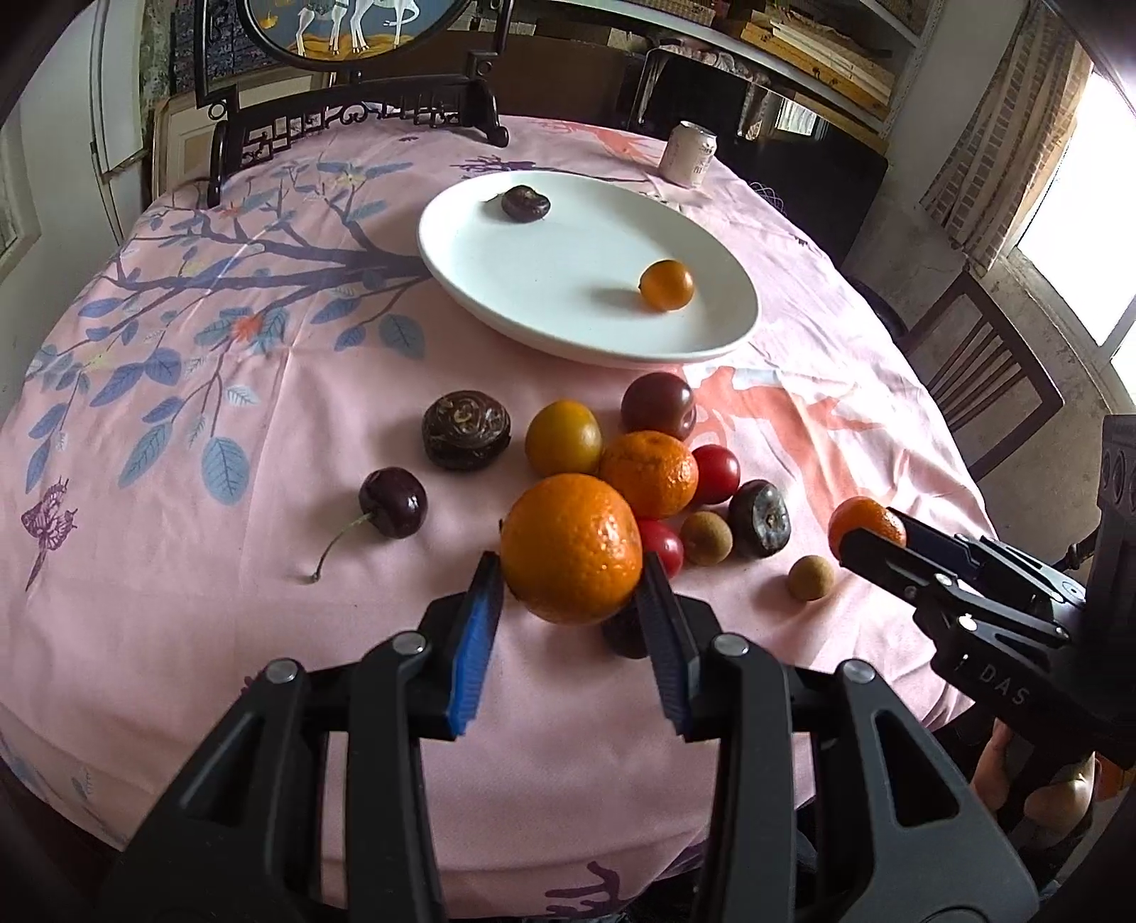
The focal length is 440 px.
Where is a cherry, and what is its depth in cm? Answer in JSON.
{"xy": [392, 503], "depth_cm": 16.1}
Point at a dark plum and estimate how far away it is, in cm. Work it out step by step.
Location: (658, 405)
Endpoints: (622, 399), (695, 409)
Size in the image = √((695 − 622)² + (409 − 399)²) = 74 px
Physical size ≈ 3.8 cm
Distance from the camera = focal length × physical size / size in the image = 440 × 3.8 / 74 = 22.6 cm
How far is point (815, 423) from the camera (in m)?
0.277
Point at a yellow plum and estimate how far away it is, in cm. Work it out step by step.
Location: (562, 437)
Endpoints: (525, 441), (601, 435)
Size in the image = √((601 − 525)² + (441 − 435)²) = 76 px
Physical size ≈ 3.4 cm
Distance from the camera = focal length × physical size / size in the image = 440 × 3.4 / 76 = 19.7 cm
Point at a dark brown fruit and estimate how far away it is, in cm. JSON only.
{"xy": [525, 204], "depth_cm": 31.8}
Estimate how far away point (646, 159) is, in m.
0.552
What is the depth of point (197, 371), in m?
0.191
